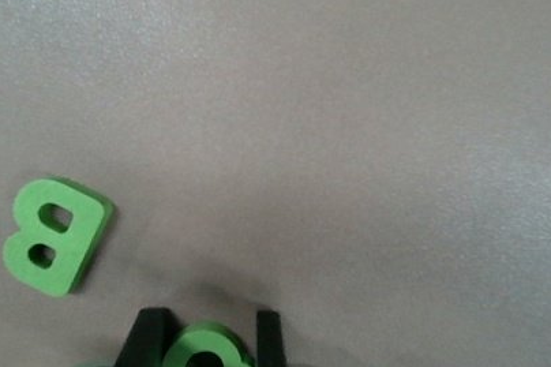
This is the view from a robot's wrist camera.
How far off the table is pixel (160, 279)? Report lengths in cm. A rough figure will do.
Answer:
Its height is 0cm.
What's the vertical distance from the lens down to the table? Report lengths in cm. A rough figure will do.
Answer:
The camera is at 15cm.
